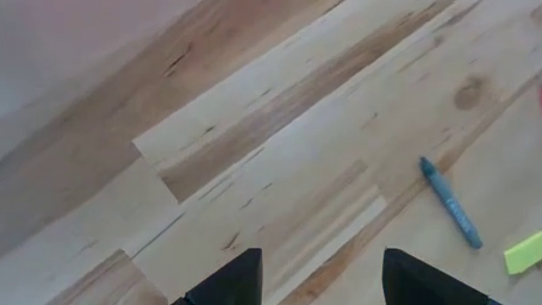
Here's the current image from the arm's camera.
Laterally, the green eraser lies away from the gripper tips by 192 mm to the right.
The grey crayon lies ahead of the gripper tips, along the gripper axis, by 176 mm.
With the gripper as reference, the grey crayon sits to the right.
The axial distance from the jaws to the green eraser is 195 mm.
